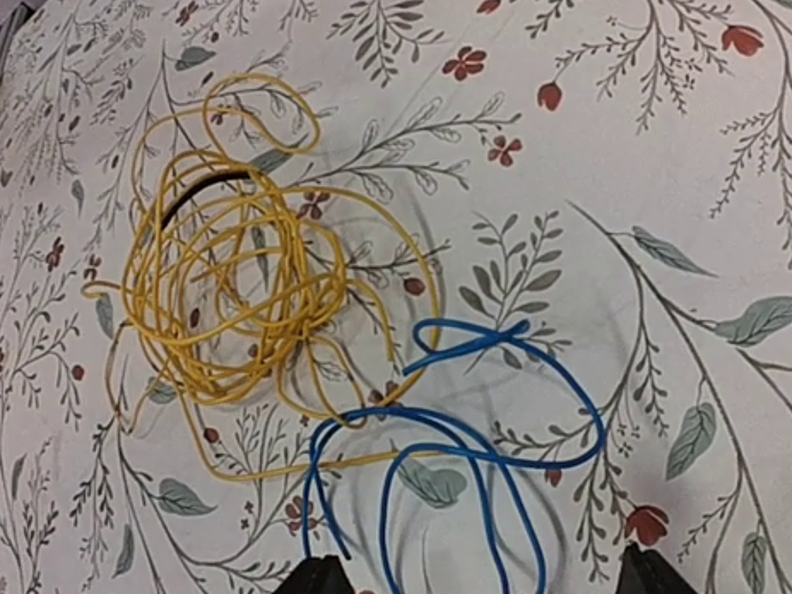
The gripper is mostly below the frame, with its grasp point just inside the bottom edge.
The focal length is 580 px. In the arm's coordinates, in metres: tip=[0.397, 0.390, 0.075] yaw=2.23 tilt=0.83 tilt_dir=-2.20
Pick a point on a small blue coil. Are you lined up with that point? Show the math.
Small blue coil: at (466, 442)
Going straight down, the gripper lands at: (548, 544)
Error right in the image ≈ -0.024 m
Error up in the image ≈ 0.031 m
Image right, in the arm's axes = (cos(yaw), sin(yaw)) = (cos(2.23), sin(2.23)) = (-0.612, 0.790)
Image up, in the arm's axes = (-sin(yaw), cos(yaw)) = (-0.790, -0.612)
Move = error right · image right + error up · image up = -0.024 · (-0.612, 0.790) + 0.031 · (-0.790, -0.612) = (-0.010, -0.038) m
New position = tip + move = (0.397, 0.390) + (-0.010, -0.038) = (0.387, 0.352) m
Length of the move = √((-0.010)² + (-0.038)²) = 0.039 m
Lined up (within 0.02 m)? 0.039 ≥ 0.02, so no
